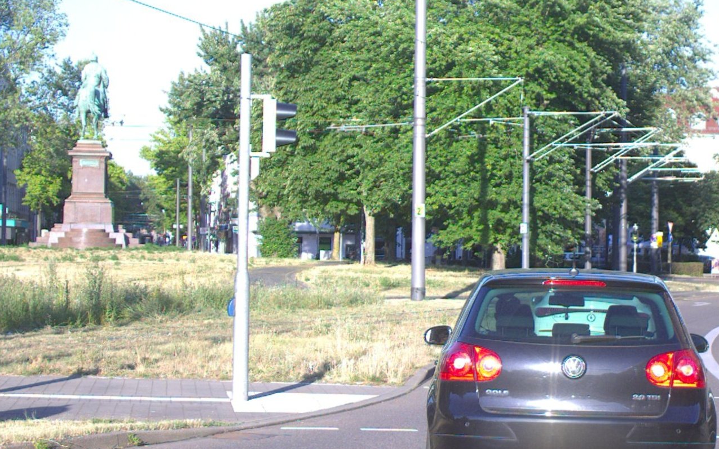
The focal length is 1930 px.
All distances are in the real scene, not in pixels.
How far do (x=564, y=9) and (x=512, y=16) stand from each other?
2358 mm

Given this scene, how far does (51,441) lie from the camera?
14092 millimetres

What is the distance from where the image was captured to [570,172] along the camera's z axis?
78.0 m

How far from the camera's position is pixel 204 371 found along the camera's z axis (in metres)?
23.4

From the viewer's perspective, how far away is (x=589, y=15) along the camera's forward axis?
76.1 m

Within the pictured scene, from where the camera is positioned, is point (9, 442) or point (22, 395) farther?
point (22, 395)

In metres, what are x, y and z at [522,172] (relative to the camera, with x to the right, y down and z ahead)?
(6.70, -2.13, 79.36)

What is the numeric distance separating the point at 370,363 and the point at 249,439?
8193 mm

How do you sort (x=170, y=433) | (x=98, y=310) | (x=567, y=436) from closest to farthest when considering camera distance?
(x=567, y=436) < (x=170, y=433) < (x=98, y=310)

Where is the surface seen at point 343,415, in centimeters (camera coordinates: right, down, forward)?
(-16, 179, 1824)

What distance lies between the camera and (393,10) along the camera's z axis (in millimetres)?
79832

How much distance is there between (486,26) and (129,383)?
56397 millimetres

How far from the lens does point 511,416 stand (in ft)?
34.8

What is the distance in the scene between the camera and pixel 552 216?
7939 centimetres

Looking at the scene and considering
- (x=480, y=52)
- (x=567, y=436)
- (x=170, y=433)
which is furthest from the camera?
(x=480, y=52)

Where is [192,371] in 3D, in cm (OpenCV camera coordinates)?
(-201, 176, 2329)

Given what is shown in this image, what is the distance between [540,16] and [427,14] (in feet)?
16.0

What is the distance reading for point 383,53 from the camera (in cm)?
7957

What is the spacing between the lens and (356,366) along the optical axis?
23797 mm

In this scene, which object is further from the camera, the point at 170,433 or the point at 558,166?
the point at 558,166

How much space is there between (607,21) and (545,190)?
23.5ft

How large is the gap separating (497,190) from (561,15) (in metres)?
7.45

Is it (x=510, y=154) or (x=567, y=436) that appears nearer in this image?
(x=567, y=436)
